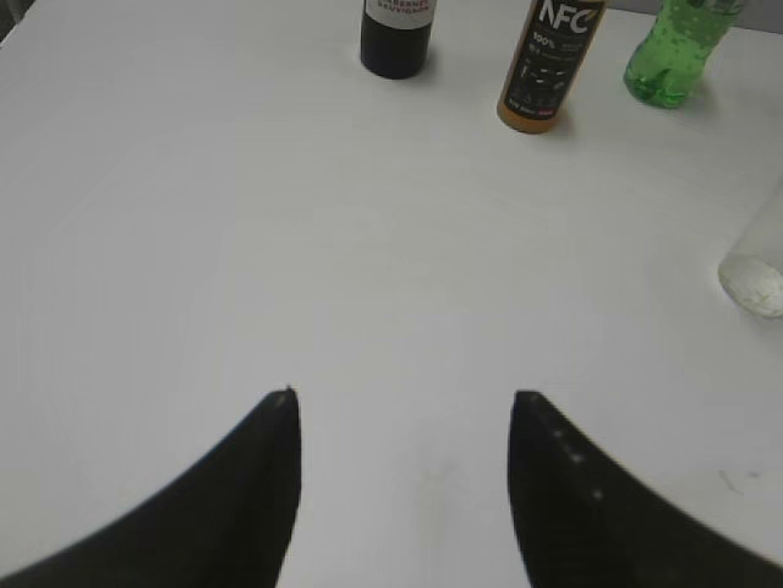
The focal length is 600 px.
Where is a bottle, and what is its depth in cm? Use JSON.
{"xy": [560, 27], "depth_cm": 43.7}
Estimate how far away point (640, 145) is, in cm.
51.8
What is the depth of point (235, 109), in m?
0.503
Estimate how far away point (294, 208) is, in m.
0.443
